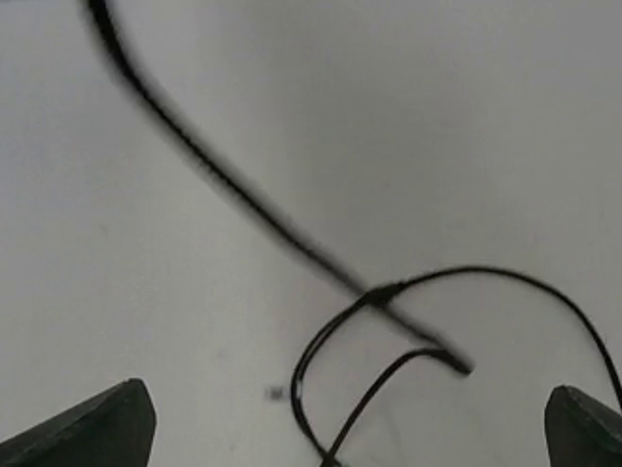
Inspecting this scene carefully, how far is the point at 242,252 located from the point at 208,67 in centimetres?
23.1

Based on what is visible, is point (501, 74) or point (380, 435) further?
point (501, 74)

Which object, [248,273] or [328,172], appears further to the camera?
[328,172]

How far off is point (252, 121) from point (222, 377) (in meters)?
0.254

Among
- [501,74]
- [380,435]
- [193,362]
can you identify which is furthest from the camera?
[501,74]

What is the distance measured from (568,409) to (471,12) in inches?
26.90

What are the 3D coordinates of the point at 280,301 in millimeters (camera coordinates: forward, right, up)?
(506, -20, -47)

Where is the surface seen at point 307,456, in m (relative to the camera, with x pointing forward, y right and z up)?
(0.423, -0.002, -0.130)

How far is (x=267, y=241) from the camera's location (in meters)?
0.545

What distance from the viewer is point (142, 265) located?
53.2cm

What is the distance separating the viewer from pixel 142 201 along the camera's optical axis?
0.578 metres

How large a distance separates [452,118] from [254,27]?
224 mm

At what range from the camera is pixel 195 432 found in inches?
17.23

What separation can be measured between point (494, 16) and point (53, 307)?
50.7 cm

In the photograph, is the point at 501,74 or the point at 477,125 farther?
the point at 501,74

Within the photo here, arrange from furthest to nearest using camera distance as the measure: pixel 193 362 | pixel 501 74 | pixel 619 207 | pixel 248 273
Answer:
pixel 501 74 > pixel 619 207 > pixel 248 273 > pixel 193 362

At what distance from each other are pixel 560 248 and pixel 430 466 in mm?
205

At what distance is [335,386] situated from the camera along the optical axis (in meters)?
0.456

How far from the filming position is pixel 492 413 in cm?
43.8

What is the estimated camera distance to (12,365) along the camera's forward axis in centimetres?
47.6

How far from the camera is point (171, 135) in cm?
63.2

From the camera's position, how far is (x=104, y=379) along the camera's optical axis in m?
0.466

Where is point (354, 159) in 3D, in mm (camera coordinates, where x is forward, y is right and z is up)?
(604, 36, 58)
